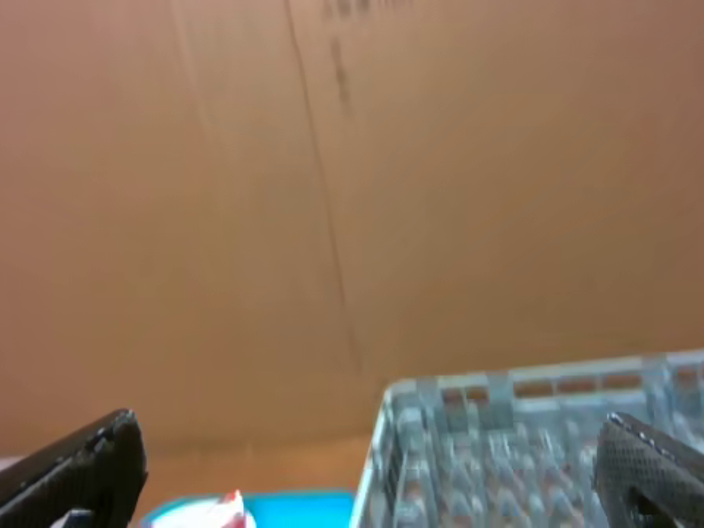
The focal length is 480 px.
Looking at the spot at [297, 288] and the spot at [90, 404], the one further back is the spot at [90, 404].
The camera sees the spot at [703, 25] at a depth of 517 millimeters.
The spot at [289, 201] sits 660 millimeters from the camera.
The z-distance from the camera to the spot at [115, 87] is 661 millimeters.
